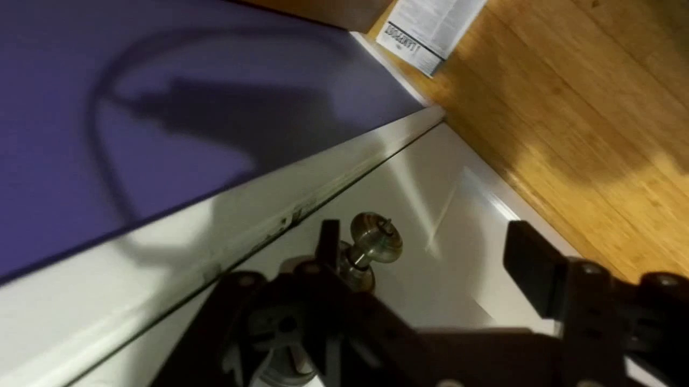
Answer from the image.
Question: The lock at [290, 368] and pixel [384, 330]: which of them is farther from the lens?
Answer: lock at [290, 368]

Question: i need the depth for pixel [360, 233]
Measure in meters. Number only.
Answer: 0.334

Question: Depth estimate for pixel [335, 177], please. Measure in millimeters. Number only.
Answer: 446

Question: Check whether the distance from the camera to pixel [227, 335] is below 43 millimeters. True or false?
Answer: false

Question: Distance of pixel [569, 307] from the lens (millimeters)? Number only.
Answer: 94

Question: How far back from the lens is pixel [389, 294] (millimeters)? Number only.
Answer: 401

